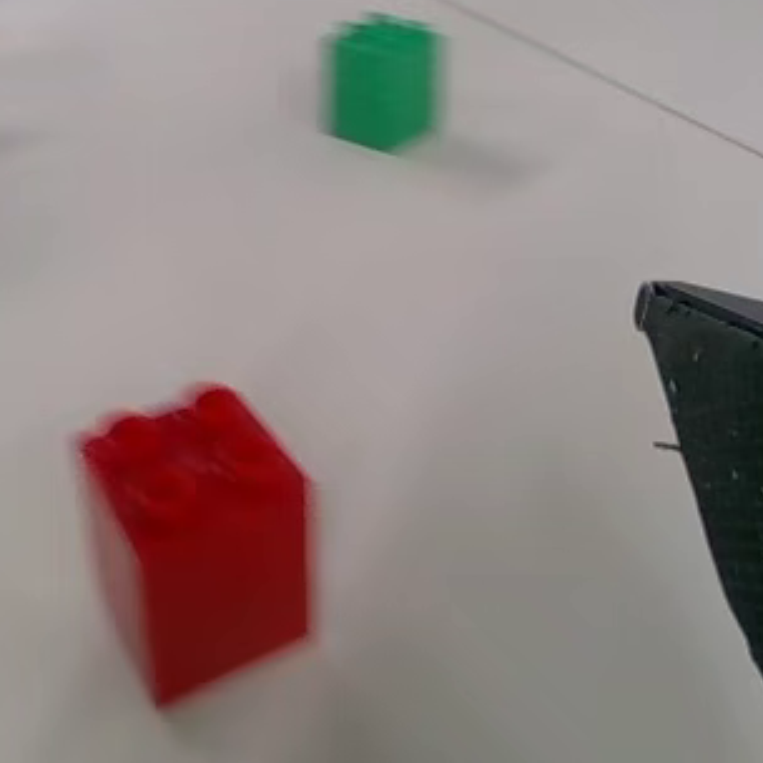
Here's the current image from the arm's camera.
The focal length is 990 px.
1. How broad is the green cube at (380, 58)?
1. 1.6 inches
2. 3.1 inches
1
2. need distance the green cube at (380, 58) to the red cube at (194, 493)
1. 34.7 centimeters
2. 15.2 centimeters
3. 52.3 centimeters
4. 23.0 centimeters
4
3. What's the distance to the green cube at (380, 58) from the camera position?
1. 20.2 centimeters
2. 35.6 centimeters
2
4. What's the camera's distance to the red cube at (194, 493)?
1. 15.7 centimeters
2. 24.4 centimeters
1
